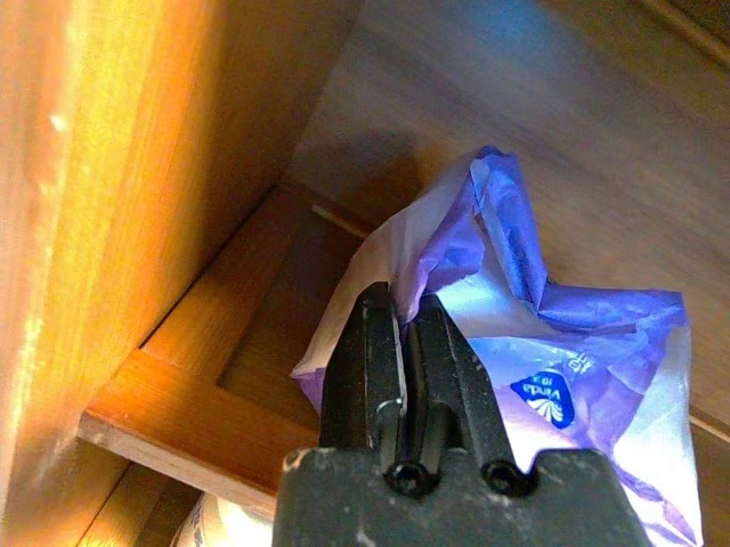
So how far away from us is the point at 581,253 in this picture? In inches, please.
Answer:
Roughly 12.2 in from the viewpoint.
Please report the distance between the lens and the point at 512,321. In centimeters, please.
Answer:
Maybe 13.0 cm.
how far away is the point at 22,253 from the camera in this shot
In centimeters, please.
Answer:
It's 6.1 cm away.
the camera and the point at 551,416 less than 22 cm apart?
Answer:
yes
